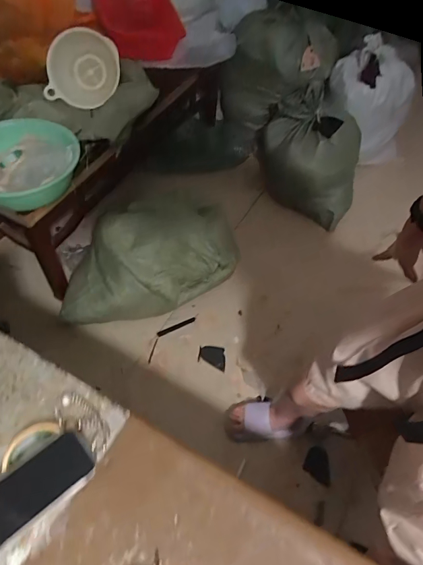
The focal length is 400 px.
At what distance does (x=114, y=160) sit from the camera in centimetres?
132.8

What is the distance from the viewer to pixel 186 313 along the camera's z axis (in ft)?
4.952

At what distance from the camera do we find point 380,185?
1.811 metres

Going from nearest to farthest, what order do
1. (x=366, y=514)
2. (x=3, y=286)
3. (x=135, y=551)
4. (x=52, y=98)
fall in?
(x=135, y=551) → (x=366, y=514) → (x=52, y=98) → (x=3, y=286)

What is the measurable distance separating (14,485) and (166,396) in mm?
775

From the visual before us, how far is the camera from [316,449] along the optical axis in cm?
124.4

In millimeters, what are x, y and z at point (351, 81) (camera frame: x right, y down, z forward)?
(619, -886, 1766)

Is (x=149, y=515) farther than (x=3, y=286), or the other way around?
(x=3, y=286)

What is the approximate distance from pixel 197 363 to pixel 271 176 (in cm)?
86.8

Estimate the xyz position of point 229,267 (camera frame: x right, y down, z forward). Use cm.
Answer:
(6.4, -5.5, 144.4)

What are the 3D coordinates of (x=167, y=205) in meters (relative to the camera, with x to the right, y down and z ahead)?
(-0.158, -0.274, 1.436)

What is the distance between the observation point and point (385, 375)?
645mm

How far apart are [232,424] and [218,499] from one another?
0.746 meters

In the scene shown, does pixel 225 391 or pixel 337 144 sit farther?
pixel 337 144

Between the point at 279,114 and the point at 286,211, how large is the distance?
0.414 metres

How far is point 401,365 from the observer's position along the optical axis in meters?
0.613

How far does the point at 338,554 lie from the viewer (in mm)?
524

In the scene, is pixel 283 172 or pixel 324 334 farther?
pixel 283 172

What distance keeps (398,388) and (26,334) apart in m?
1.179

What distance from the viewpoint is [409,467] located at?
23.68 inches

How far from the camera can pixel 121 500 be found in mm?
537

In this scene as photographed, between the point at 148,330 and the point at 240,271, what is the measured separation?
43.9 cm

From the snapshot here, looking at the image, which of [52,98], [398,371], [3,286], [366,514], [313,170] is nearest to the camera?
[398,371]
